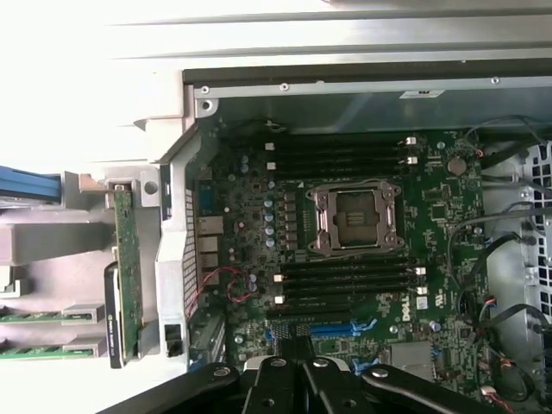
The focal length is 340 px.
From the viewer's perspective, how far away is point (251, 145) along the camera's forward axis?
361 millimetres

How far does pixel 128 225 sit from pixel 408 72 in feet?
0.879

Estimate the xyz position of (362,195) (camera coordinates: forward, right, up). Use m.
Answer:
(0.361, 0.093, 0.017)

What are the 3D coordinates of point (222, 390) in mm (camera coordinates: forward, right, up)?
(92, -15, -49)

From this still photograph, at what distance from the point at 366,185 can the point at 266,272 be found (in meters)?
0.141

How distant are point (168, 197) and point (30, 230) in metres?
0.114

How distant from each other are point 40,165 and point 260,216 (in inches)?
9.97

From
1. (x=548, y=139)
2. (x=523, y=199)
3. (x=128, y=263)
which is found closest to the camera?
(x=128, y=263)

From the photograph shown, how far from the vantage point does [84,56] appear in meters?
0.379

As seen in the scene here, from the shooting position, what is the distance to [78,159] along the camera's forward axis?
0.375m

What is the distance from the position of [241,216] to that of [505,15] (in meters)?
0.393

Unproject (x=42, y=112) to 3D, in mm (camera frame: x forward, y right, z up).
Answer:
(376, -261, 110)

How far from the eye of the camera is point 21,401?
36.7 cm

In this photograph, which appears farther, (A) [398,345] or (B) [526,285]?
(B) [526,285]

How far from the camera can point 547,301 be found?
364mm

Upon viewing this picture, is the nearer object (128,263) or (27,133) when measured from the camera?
(128,263)

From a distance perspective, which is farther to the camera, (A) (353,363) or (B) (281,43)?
(B) (281,43)

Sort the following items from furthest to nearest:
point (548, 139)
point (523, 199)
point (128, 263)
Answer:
point (523, 199) > point (548, 139) > point (128, 263)

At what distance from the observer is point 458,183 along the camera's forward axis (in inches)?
14.45

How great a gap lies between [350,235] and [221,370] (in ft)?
0.913

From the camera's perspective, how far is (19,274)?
0.359 meters

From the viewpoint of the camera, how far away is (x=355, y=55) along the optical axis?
0.390 metres

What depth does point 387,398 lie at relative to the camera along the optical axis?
0.093 metres
